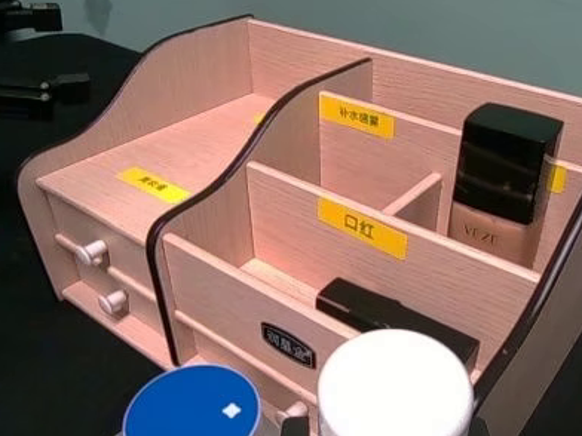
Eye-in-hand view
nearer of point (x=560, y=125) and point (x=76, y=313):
Point (x=560, y=125)
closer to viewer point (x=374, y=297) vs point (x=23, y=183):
Point (x=374, y=297)
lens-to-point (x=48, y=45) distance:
33 inches
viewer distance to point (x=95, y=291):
15 inches
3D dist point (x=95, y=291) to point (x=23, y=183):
3 inches
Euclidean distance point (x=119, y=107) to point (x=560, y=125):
10 inches
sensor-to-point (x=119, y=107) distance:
15 inches
